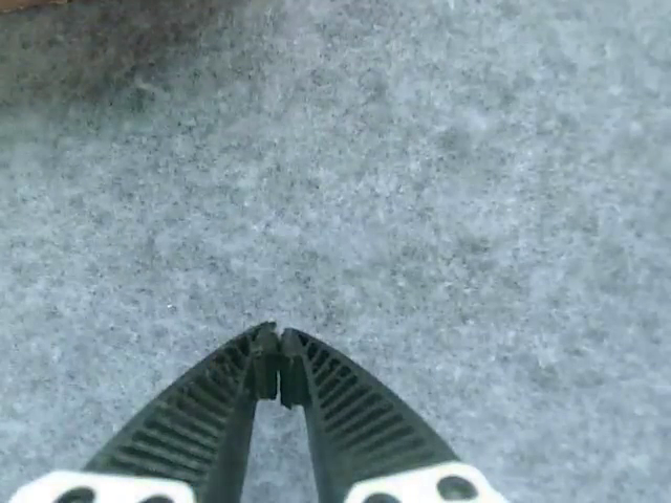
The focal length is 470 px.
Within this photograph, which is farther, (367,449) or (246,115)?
(246,115)

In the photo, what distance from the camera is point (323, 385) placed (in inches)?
4.02

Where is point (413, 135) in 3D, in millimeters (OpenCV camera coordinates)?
(25, -31, 139)

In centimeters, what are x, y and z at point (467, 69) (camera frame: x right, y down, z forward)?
(4.0, -5.0, 13.8)

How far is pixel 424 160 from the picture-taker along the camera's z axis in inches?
5.41

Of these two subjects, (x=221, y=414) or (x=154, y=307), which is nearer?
(x=221, y=414)

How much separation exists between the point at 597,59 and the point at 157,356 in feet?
0.499

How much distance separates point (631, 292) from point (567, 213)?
0.026 metres

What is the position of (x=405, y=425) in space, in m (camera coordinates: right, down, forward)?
(0.014, 0.034, 0.089)

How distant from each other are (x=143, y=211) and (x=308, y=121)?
6.0 centimetres

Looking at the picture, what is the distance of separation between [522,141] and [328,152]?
0.179 feet

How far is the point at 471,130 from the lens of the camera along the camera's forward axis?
5.35 inches

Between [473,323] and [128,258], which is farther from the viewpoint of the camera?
[128,258]

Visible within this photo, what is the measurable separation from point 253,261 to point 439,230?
5.6cm

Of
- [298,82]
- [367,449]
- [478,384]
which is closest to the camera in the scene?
[367,449]

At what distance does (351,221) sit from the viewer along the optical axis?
13.9 cm

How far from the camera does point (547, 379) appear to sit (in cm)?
12.6

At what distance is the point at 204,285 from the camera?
0.146 metres

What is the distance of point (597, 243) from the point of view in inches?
4.99

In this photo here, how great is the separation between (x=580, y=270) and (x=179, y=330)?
0.115m

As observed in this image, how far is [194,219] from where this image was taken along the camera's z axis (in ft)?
0.489

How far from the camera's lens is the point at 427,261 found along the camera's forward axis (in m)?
0.134

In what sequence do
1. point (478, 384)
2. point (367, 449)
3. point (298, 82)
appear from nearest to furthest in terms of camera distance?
point (367, 449), point (478, 384), point (298, 82)
